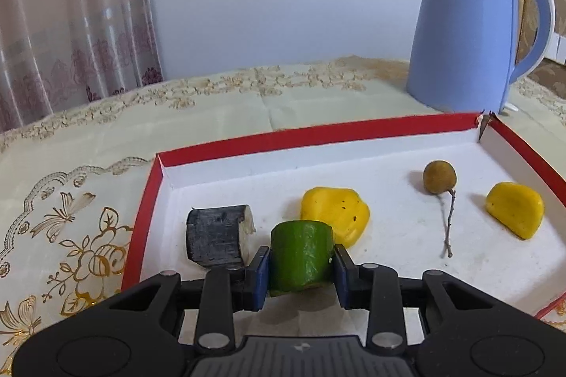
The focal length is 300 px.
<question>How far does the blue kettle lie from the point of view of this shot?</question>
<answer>12.3 inches</answer>
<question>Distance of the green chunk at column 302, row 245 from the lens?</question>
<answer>5.0 inches</answer>
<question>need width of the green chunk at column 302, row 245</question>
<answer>1.1 inches</answer>
